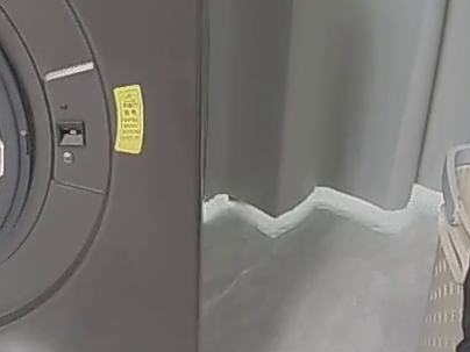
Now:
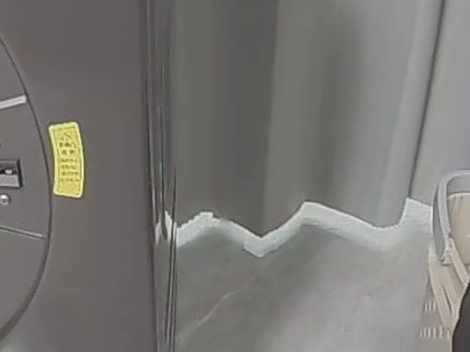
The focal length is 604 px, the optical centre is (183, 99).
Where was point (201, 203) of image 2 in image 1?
[220, 183]
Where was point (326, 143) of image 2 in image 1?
[338, 126]
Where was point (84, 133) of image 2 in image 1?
[145, 94]
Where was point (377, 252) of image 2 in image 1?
[386, 233]
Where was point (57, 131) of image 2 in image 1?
[121, 93]
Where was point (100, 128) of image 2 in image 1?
[159, 91]
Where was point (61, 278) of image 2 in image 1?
[116, 230]
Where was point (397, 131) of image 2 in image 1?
[404, 116]
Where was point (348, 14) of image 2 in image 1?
[358, 5]
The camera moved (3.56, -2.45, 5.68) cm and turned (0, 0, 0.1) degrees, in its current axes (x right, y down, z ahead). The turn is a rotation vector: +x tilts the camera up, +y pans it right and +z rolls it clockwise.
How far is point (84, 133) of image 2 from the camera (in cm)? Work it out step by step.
Same point in image 1: (145, 94)
Lens distortion: small
Without the rotation = (145, 94) rotated by (0, 0, -0.1) degrees = (145, 94)
Disparity in x = 145 − 84 = 61 px
Pixels from centre = 145 − 183 = -38 px
Depth = (focal length × move right − pixels from centre × move ahead) ÷ disparity = (604 × 3.56 − (-38) × 5.68) ÷ 61 = (2150.24 − (-215.84)) ÷ 61 = 2366.08 ÷ 61 = 38.8 cm
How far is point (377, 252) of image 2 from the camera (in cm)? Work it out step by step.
Same point in image 1: (386, 233)
Lens distortion: too large to triangulate
Depth ≈ 105.3 cm
